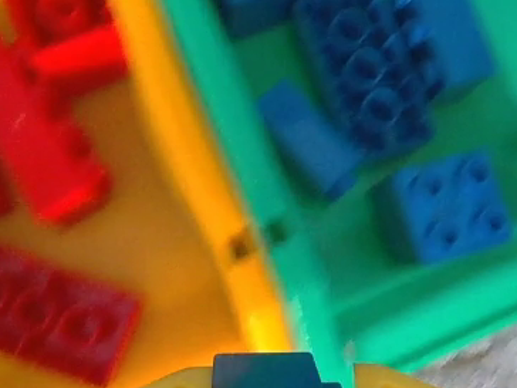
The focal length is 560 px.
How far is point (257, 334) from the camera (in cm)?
13.7
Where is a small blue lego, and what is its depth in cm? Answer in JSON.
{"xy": [316, 148], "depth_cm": 18.5}
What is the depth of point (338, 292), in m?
0.208
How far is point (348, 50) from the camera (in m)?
0.203
